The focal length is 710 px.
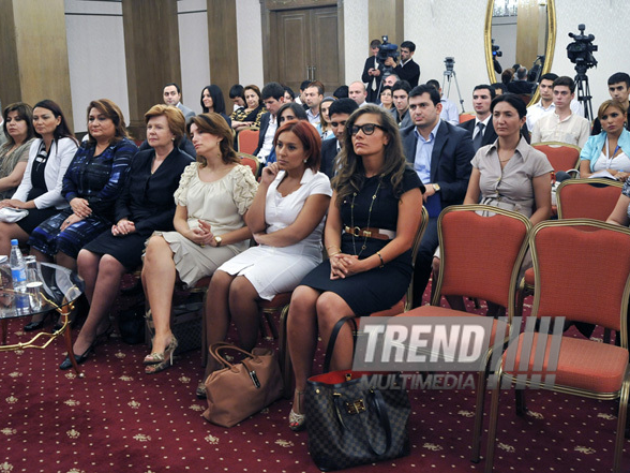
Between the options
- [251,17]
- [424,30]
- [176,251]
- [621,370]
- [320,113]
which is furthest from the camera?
[251,17]

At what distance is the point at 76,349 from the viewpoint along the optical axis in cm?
374

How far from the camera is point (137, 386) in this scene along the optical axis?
3.41 meters

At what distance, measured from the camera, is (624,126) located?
4.97m

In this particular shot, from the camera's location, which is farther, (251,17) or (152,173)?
(251,17)

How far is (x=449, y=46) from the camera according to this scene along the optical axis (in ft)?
32.2

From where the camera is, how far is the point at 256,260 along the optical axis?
335 cm

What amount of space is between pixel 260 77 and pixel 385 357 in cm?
980

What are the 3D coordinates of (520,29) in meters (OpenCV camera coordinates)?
(2.57, -2.59, 8.86)

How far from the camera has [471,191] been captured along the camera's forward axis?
3.83m

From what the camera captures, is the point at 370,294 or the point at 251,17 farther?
the point at 251,17

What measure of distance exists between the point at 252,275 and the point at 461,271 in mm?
937

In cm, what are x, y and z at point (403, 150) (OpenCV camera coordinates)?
(40, -38, 316)

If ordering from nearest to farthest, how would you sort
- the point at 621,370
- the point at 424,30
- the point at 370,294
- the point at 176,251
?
1. the point at 621,370
2. the point at 370,294
3. the point at 176,251
4. the point at 424,30

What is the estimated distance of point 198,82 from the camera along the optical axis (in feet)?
42.2

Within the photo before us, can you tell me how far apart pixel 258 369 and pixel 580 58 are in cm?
608

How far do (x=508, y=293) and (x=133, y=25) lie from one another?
10902 mm

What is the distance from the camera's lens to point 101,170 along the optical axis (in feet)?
14.1

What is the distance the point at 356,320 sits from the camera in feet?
9.56

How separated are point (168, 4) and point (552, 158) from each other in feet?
30.4

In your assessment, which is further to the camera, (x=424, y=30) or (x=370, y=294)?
(x=424, y=30)

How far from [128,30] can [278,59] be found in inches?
109

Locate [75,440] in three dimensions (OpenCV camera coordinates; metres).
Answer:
(-0.98, 0.83, 2.88)
